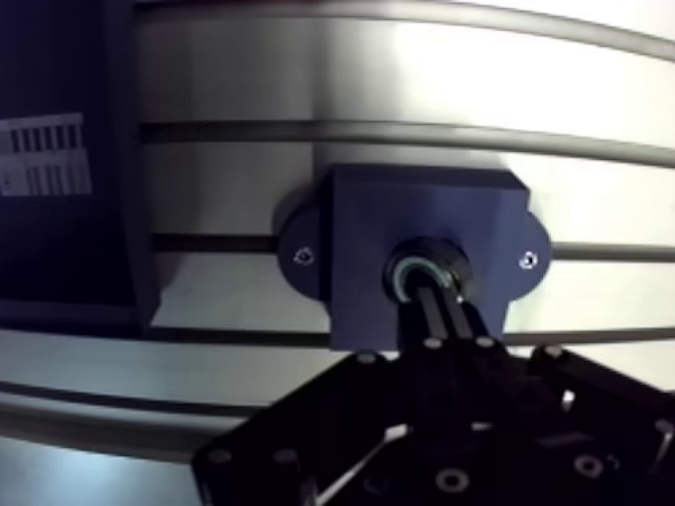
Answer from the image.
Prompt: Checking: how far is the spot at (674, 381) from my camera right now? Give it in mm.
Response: 264 millimeters

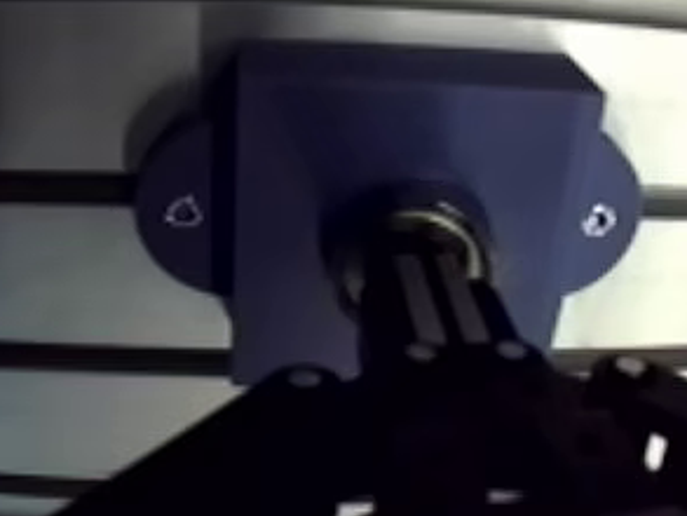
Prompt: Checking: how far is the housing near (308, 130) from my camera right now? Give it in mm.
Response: 174 millimeters

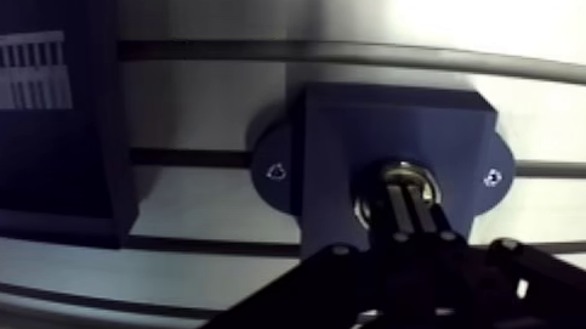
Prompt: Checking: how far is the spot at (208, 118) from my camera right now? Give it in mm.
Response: 199 millimeters

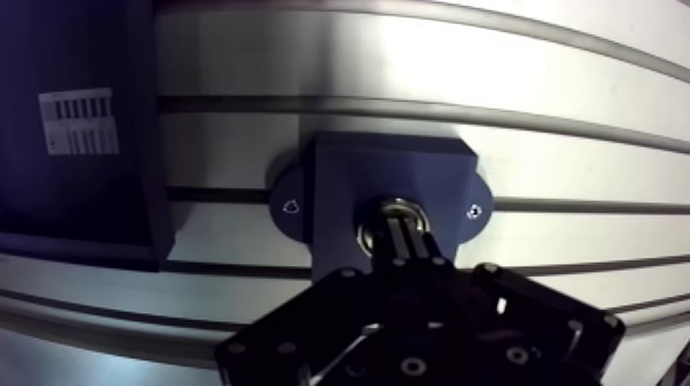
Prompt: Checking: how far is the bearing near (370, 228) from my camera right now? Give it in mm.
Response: 181 millimeters

